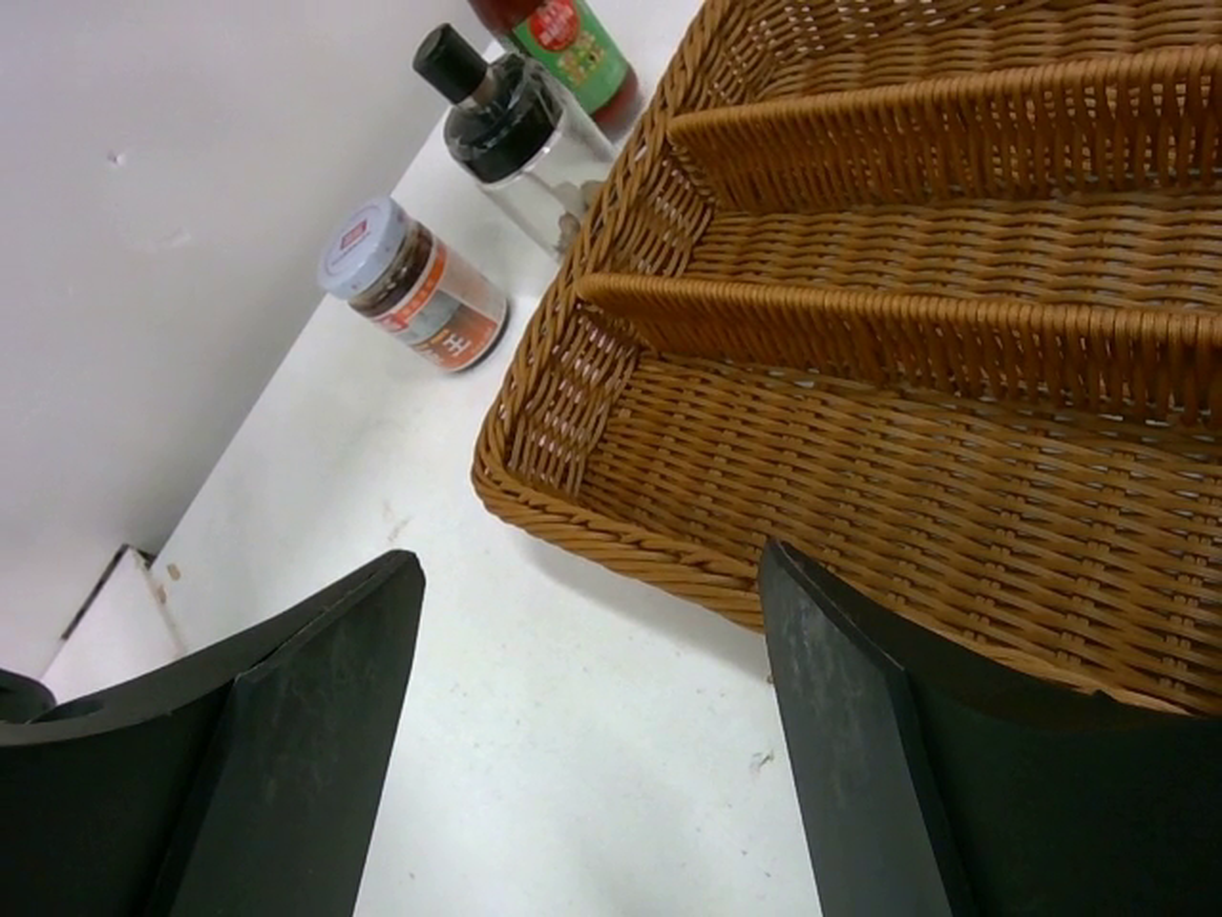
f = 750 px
Not the length, the width: how wide is the white-lidded jar @ (384, 262)? -> Approximately 2 inches.
What's the range from the camera to the white-lidded jar @ (384, 262)? -> It's roughly 15 inches from the lens.
How long does the white-lidded jar @ (384, 262) measure from end to end? -> 4 inches.
Estimate how far the bottle @ (531, 151) lies from the white-lidded jar @ (384, 262) in the physical scene. -> Estimated: 4 inches.
